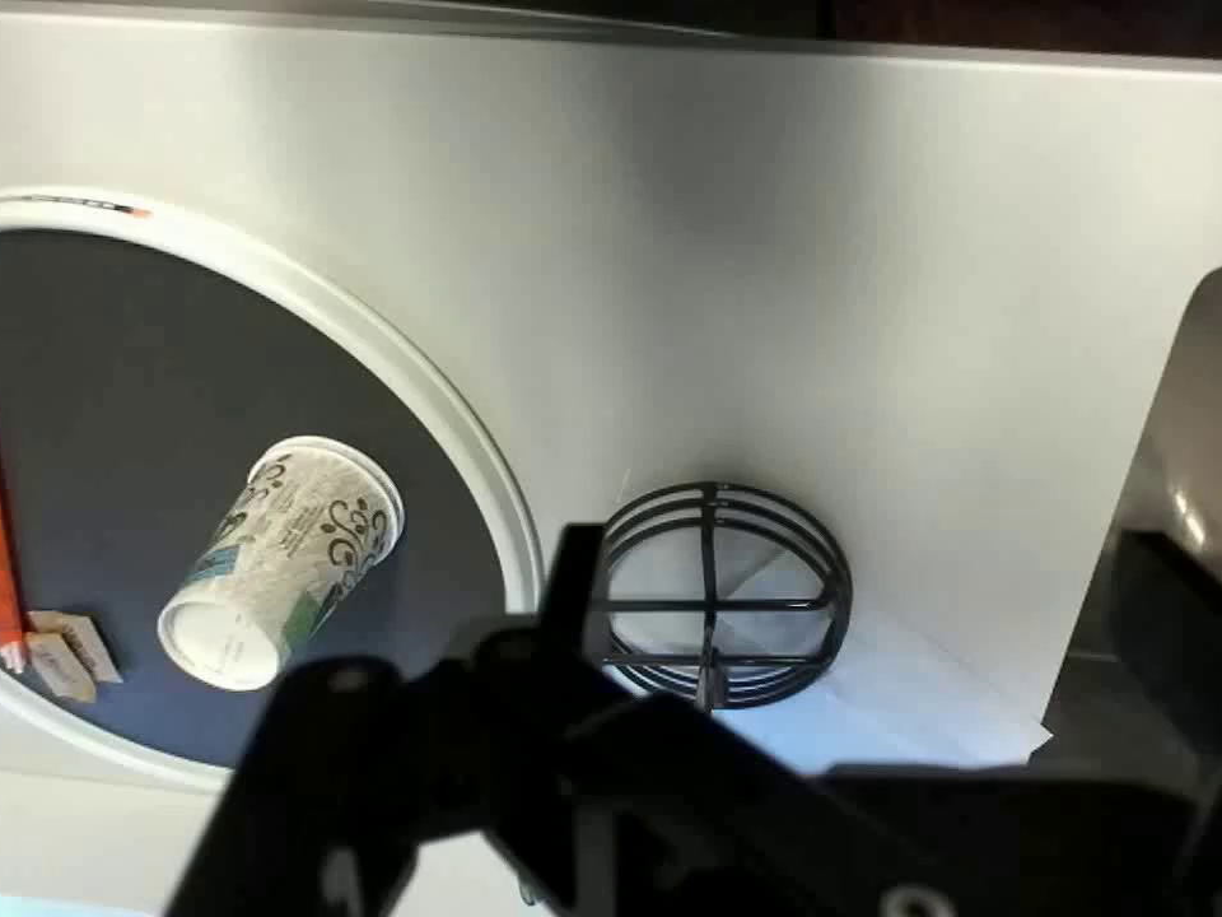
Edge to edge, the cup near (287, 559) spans 7 cm.
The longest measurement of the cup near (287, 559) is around 14 cm.
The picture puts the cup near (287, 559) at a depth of 47 cm.
